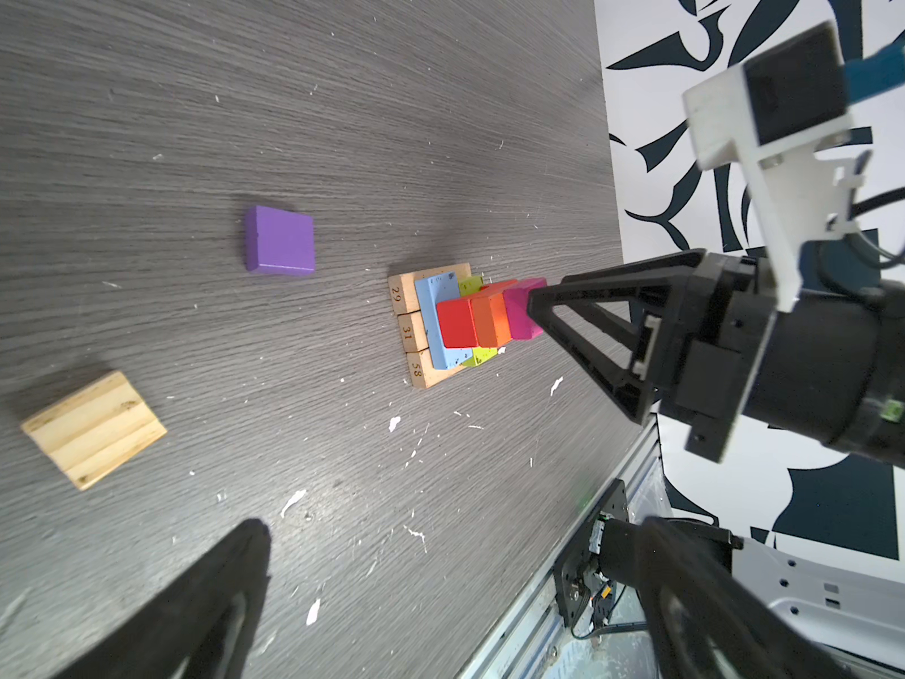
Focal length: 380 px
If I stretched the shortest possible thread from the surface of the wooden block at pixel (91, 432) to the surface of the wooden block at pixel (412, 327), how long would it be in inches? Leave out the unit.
5.6
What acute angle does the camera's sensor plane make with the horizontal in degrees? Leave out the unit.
48
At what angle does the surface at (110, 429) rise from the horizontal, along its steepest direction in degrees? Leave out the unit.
0
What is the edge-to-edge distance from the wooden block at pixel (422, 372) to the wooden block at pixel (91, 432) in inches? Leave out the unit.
5.6
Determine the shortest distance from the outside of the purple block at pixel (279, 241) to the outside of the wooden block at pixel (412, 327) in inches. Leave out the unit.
2.8
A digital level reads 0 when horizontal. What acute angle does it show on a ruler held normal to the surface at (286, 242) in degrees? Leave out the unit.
89
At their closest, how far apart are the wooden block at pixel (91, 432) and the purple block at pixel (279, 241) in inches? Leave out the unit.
2.6
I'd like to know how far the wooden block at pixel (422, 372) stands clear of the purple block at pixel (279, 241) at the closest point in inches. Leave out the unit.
3.5
